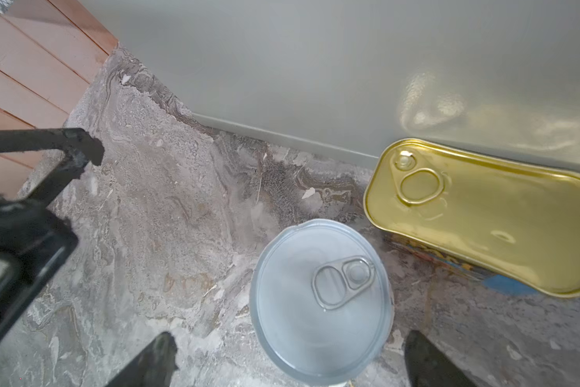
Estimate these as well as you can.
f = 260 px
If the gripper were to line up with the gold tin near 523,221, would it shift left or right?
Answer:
right
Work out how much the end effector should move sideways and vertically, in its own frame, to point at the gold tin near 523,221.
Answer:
0.112 m to the right, 0.023 m up
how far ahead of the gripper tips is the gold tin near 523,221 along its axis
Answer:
0.042 m
